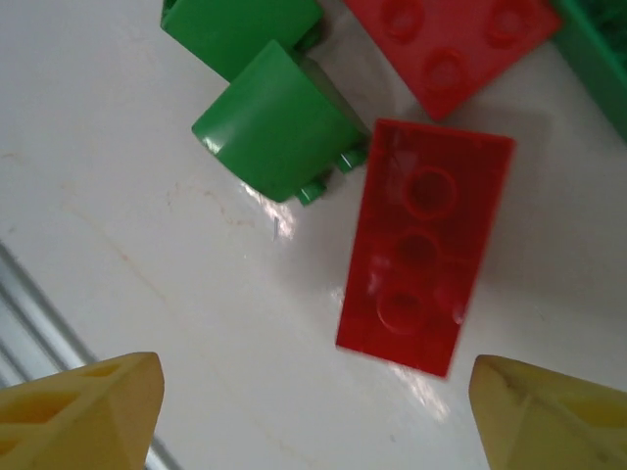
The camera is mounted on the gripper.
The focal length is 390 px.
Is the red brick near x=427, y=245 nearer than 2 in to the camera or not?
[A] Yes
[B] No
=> B
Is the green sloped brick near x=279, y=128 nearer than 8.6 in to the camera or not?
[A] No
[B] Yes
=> B
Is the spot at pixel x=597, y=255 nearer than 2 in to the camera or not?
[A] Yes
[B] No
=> B
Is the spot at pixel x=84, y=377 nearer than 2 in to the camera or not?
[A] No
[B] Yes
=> A
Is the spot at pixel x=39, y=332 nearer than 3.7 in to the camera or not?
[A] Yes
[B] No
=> B
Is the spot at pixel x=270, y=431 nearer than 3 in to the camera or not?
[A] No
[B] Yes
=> A
